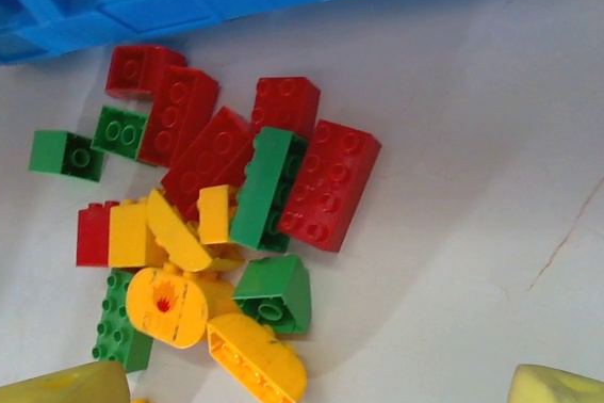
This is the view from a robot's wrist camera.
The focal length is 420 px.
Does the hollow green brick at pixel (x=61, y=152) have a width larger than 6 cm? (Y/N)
N
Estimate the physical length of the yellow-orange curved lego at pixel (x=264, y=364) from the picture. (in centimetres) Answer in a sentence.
The longest measurement of the yellow-orange curved lego at pixel (x=264, y=364) is around 6.1 cm.
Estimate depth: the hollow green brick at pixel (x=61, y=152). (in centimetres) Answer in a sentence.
The camera sees the hollow green brick at pixel (x=61, y=152) at a depth of 29.2 cm.
